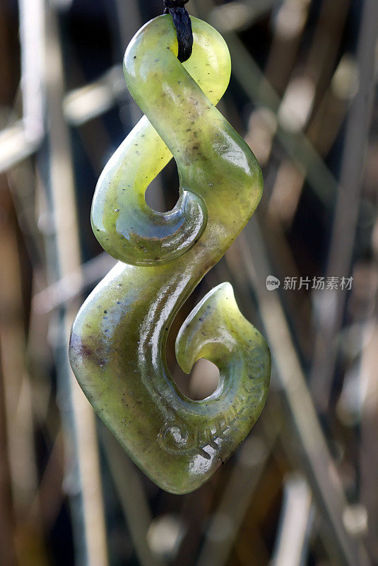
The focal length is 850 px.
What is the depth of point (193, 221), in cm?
12.2
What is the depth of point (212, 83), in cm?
12.7
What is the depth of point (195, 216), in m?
0.122
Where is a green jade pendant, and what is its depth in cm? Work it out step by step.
Position in the image: (172, 269)
Endpoints: (168, 15), (168, 489)
Apparent size = 489 - 15 = 474 px
Physical size ~ 6.9 cm
Distance from the camera = focal length * physical size / apparent size = 850 * 6.9 / 474 = 12.4 cm
